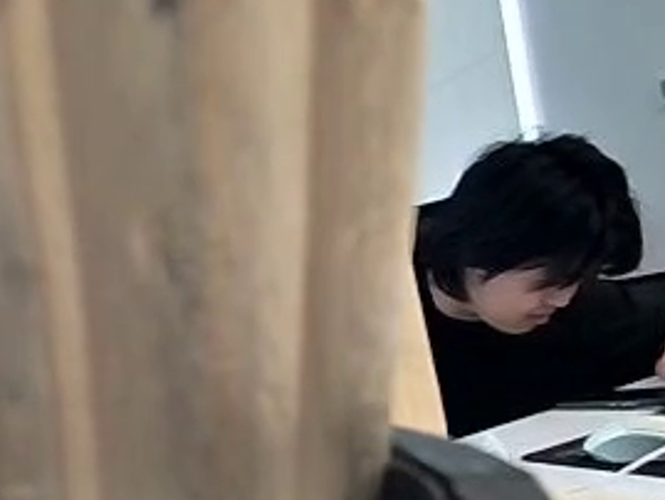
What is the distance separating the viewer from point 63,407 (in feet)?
0.217

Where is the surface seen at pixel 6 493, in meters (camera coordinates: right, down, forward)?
(-0.032, 0.023, 0.067)

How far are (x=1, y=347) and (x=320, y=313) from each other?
31mm

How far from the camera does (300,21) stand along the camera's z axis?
0.071 meters

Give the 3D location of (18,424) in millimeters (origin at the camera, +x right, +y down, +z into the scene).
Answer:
(-29, 16, 65)

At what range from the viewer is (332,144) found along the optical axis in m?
0.074

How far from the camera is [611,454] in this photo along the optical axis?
0.788m

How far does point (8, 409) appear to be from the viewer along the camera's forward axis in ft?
0.213

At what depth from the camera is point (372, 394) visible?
3.11 inches

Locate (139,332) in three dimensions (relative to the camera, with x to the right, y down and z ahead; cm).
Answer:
(-1.7, 0.7, 6.7)

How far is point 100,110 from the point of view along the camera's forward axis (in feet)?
0.211

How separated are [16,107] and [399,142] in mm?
35

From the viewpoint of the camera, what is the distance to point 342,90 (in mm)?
74

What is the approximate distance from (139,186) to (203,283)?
0.010 m

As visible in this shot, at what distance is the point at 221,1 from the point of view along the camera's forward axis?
6.7cm
